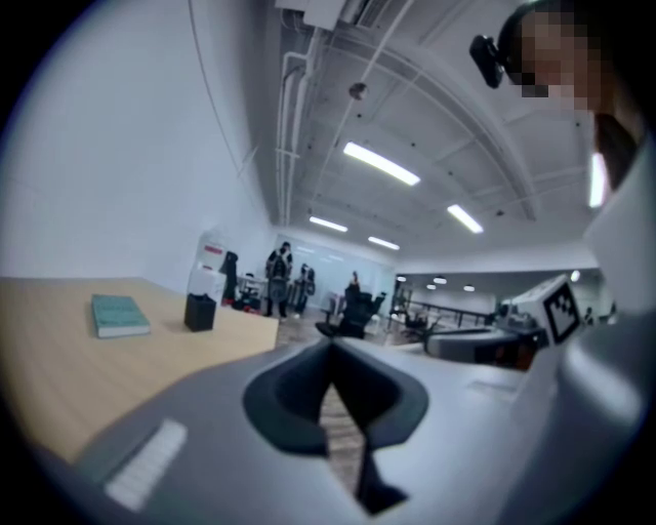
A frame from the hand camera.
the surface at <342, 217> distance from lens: 537 cm
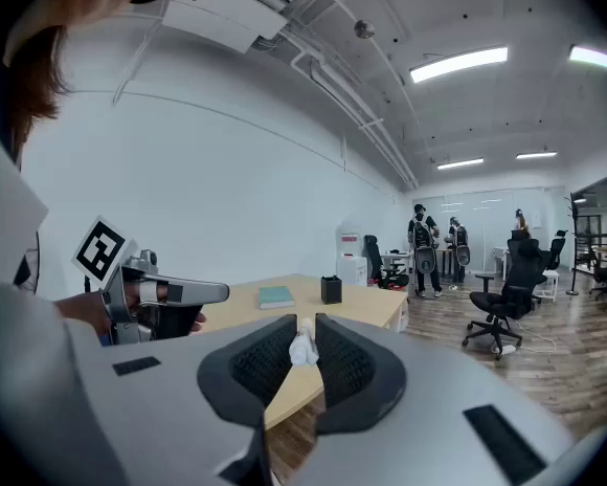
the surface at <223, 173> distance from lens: 105 cm
